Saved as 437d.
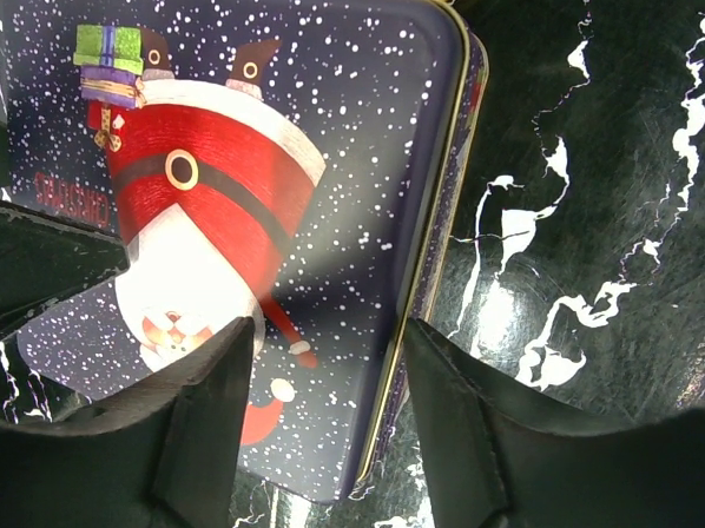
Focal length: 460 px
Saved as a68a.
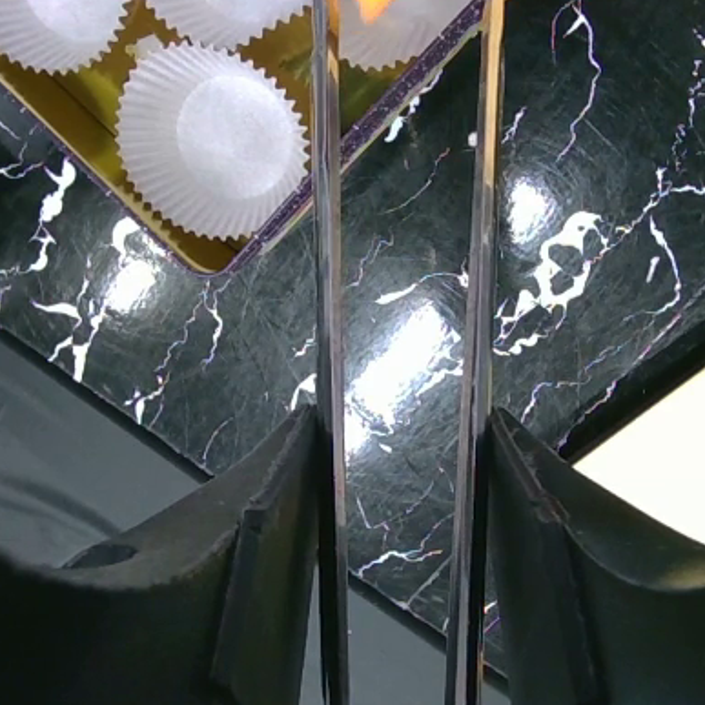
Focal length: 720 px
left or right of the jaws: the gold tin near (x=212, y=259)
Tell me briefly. Left for the gold tin near (x=212, y=259).
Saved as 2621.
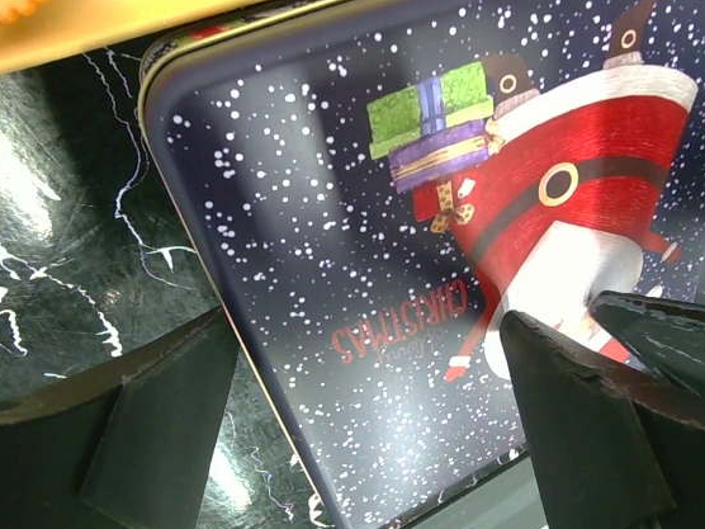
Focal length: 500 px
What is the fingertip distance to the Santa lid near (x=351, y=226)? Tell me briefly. 1.6 inches away.
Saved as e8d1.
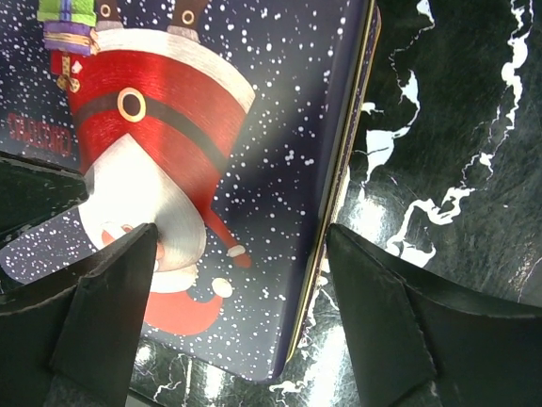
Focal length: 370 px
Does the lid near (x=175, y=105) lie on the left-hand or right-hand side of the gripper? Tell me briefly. Left.
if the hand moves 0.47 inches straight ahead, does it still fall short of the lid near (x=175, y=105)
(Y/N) Y
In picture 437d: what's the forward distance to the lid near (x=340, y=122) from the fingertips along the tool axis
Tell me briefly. About 1.1 inches along the axis.
